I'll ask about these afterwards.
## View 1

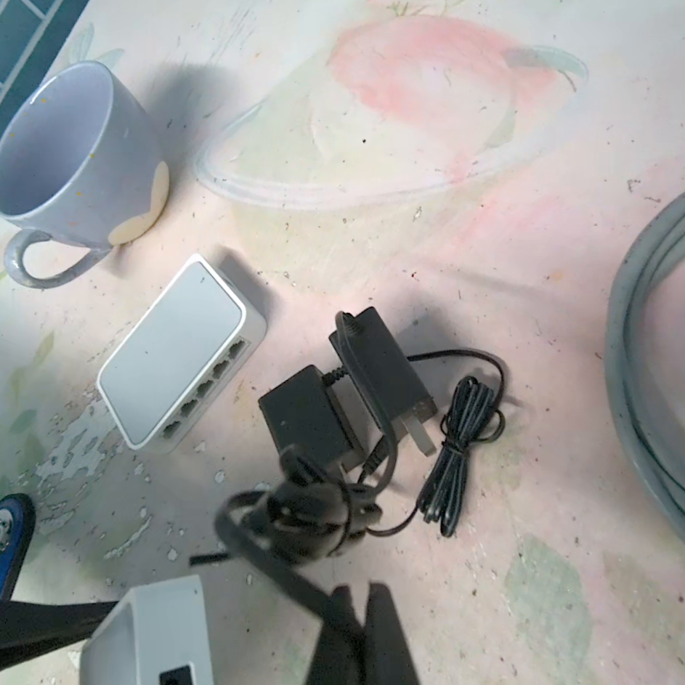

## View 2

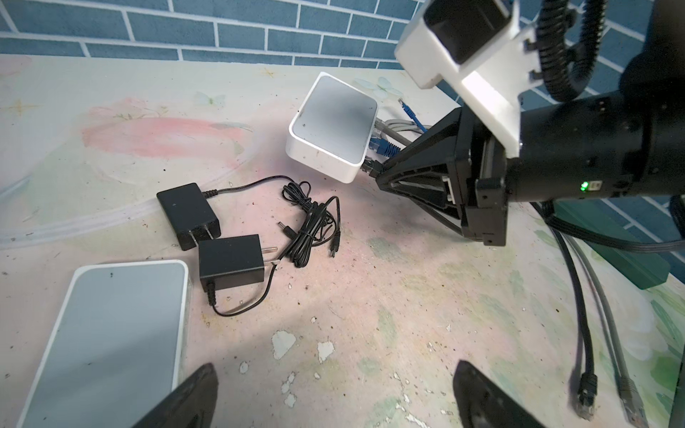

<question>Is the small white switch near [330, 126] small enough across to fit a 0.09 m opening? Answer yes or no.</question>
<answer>yes</answer>
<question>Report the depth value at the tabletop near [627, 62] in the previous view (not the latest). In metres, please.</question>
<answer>0.262</answer>
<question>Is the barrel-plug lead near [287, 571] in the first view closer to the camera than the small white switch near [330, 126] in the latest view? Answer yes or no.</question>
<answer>yes</answer>
